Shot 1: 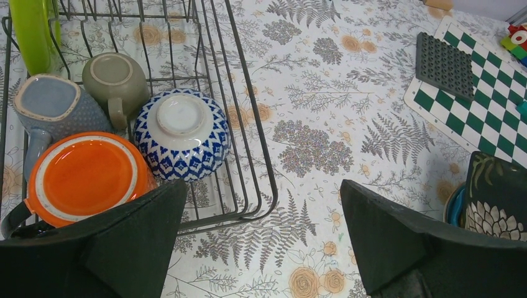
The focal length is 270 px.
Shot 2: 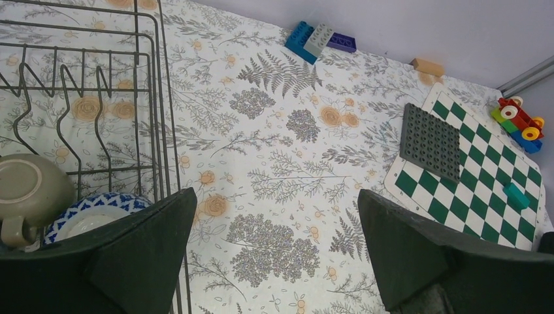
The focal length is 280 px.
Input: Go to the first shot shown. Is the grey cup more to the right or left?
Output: left
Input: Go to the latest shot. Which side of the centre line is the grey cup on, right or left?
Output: left
